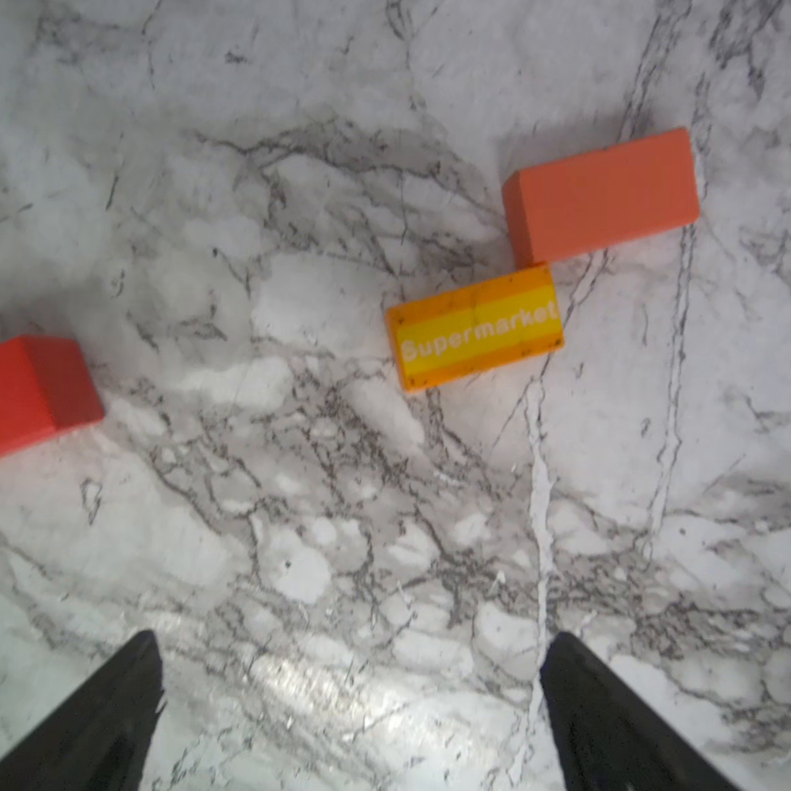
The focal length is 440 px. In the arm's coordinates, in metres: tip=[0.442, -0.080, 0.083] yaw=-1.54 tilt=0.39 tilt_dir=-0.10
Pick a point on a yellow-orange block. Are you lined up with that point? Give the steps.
Yellow-orange block: pixel (494, 323)
Spot straight below the gripper: (336, 527)
Error right in the image ~ 0.054 m
Error up in the image ~ 0.071 m
Image right, in the arm's axes = (cos(yaw), sin(yaw)) = (cos(-1.54), sin(-1.54)) = (0.031, -1.000)
Image up, in the arm's axes = (-sin(yaw), cos(yaw)) = (1.000, 0.031)
Move = error right * image right + error up * image up = 0.054 * (0.031, -1.000) + 0.071 * (1.000, 0.031) = (0.073, -0.052) m
New position = tip + move = (0.442, -0.080) + (0.073, -0.052) = (0.515, -0.132) m
Distance to move = sqrt(0.073**2 + (-0.052)**2) = 0.090 m
Lined up (within 0.02 m)? 0.090 >= 0.02, so no
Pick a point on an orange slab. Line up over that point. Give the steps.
Orange slab: pixel (608, 196)
Spot straight below the gripper: (336, 527)
Error right in the image ~ 0.092 m
Error up in the image ~ 0.111 m
Image right, in the arm's axes = (cos(yaw), sin(yaw)) = (cos(-1.54), sin(-1.54)) = (0.031, -1.000)
Image up, in the arm's axes = (-sin(yaw), cos(yaw)) = (1.000, 0.031)
Move = error right * image right + error up * image up = 0.092 * (0.031, -1.000) + 0.111 * (1.000, 0.031) = (0.114, -0.089) m
New position = tip + move = (0.442, -0.080) + (0.114, -0.089) = (0.556, -0.169) m
Distance to move = sqrt(0.114**2 + (-0.089)**2) = 0.145 m
Lined up to begin with (within 0.02 m)? 0.145 >= 0.02, so no
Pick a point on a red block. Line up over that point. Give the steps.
Red block: pixel (12, 395)
Spot straight below the gripper: (336, 527)
Error right in the image ~ -0.100 m
Error up in the image ~ 0.050 m
Image right, in the arm's axes = (cos(yaw), sin(yaw)) = (cos(-1.54), sin(-1.54)) = (0.031, -1.000)
Image up, in the arm's axes = (-sin(yaw), cos(yaw)) = (1.000, 0.031)
Move = error right * image right + error up * image up = -0.100 * (0.031, -1.000) + 0.050 * (1.000, 0.031) = (0.047, 0.102) m
New position = tip + move = (0.442, -0.080) + (0.047, 0.102) = (0.489, 0.022) m
Distance to move = sqrt(0.047**2 + 0.102**2) = 0.112 m
Lined up to begin with (within 0.02 m)? 0.112 >= 0.02, so no
